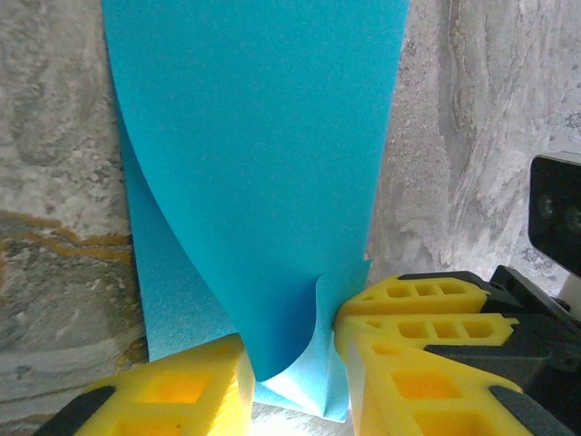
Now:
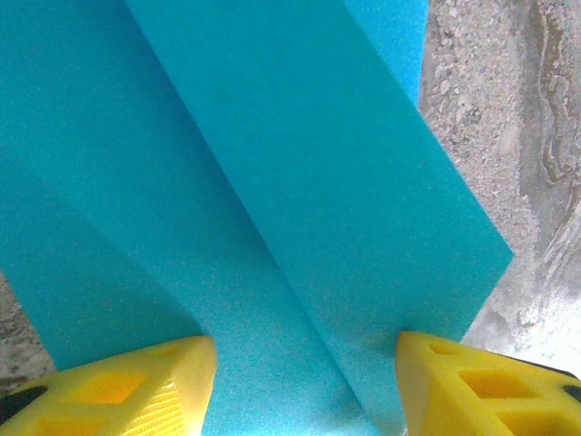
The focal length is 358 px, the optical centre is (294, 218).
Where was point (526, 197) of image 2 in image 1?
[443, 138]
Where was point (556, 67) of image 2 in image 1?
[457, 25]
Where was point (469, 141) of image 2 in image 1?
[409, 71]
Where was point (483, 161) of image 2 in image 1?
[417, 93]
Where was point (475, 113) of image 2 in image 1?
[412, 46]
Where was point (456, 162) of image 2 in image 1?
[401, 87]
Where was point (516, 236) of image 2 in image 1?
[437, 173]
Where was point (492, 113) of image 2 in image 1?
[422, 51]
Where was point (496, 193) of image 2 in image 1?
[425, 127]
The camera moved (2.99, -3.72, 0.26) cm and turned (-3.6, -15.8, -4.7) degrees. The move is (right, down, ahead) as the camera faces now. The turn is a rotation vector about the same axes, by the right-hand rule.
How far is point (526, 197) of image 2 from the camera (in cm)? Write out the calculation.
Match in image 1: (443, 138)
Lens distortion: small
Without the rotation = (443, 138) rotated by (3.6, 15.8, 4.7) degrees = (591, 117)
Shift in y = 117 - 197 = -80 px
Pixels from centre = 117 - 218 = -101 px
Depth = (focal length × move down - pixels from centre × move ahead) / shift = (358 × (-3.72) - (-101) × 0.26) / (-80) = (-1331.76 - (-26.26)) / (-80) = -1305.5 / (-80) = 16.3 cm
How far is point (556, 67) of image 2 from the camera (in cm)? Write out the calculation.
Match in image 1: (457, 25)
Lens distortion: small
Without the rotation = (457, 25) rotated by (3.6, 15.8, 4.7) degrees = (630, -27)
Shift in y = -27 - 67 = -94 px
Pixels from centre = -27 - 218 = -245 px
Depth = (focal length × move down - pixels from centre × move ahead) / shift = (358 × (-3.72) - (-245) × 0.26) / (-94) = (-1331.76 - (-63.7)) / (-94) = -1268.06 / (-94) = 13.5 cm
